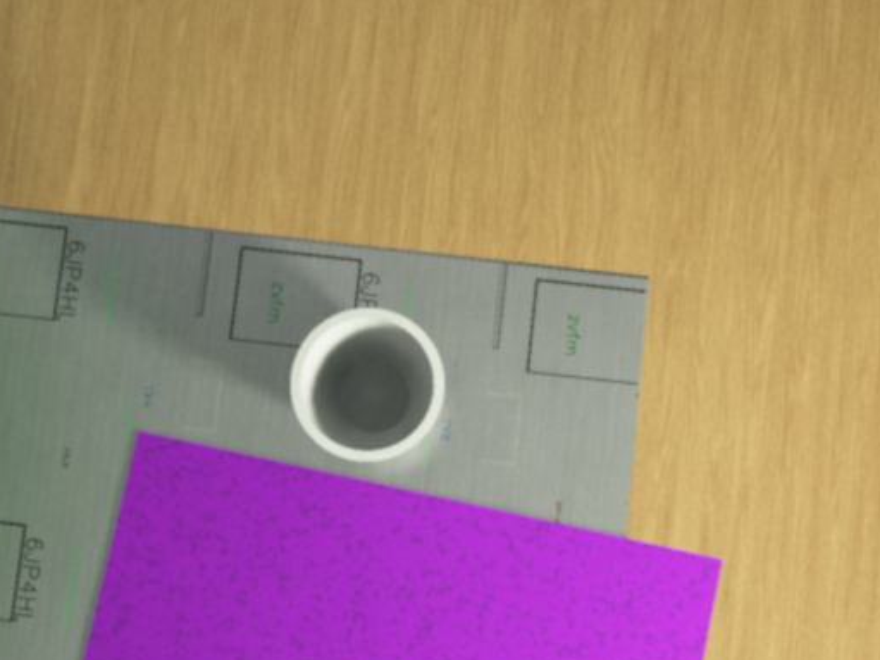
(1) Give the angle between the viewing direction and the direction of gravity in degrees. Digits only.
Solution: 7
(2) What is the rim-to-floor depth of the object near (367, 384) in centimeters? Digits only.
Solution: 8.6
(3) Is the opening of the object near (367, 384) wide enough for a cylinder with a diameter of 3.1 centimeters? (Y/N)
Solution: Y
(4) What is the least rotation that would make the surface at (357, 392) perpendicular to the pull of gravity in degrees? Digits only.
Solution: 0
